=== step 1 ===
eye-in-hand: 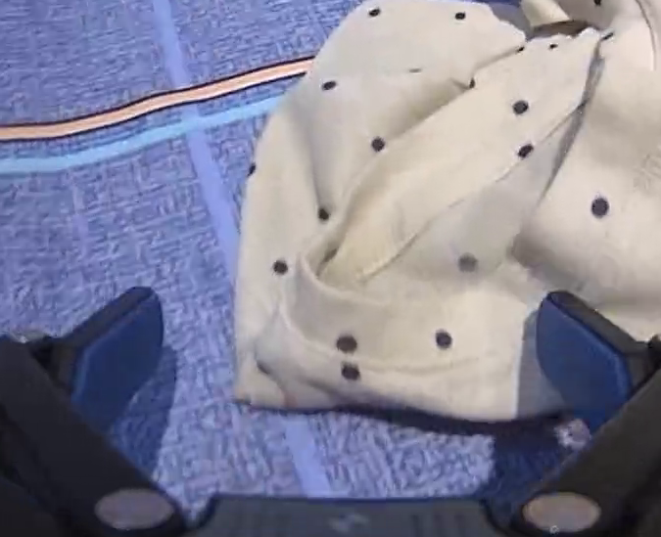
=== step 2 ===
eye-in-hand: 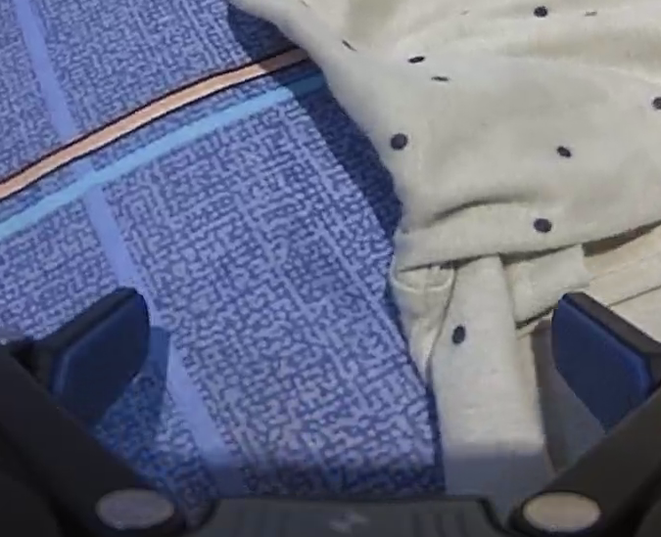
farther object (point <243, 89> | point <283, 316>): point <243, 89>
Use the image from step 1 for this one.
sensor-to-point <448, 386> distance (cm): 16
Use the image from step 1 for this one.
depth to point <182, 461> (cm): 18
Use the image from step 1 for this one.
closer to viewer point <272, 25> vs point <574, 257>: point <574, 257>
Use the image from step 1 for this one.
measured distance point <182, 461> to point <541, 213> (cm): 10
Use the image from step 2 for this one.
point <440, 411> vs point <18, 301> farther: point <18, 301>
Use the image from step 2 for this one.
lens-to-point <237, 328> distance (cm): 18
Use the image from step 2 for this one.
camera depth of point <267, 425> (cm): 17
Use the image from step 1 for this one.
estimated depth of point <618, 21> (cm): 17
